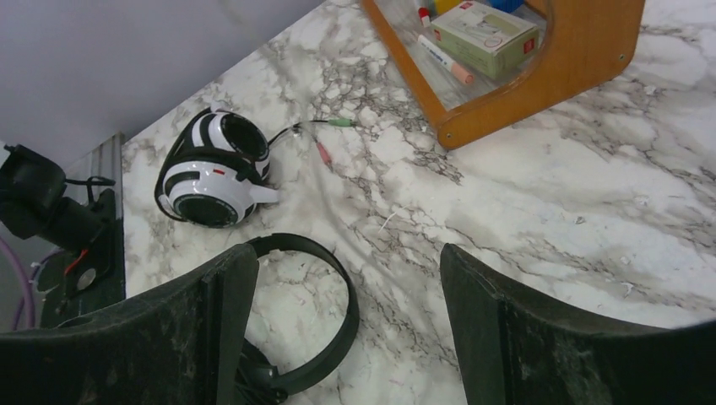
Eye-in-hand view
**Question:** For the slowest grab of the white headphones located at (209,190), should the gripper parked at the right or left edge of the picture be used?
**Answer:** right

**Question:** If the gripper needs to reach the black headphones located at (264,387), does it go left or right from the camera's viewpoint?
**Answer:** left

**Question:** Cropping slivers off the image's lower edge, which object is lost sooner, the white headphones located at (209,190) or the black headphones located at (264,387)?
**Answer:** the black headphones

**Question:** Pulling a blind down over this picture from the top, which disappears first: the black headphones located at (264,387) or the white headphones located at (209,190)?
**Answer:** the white headphones

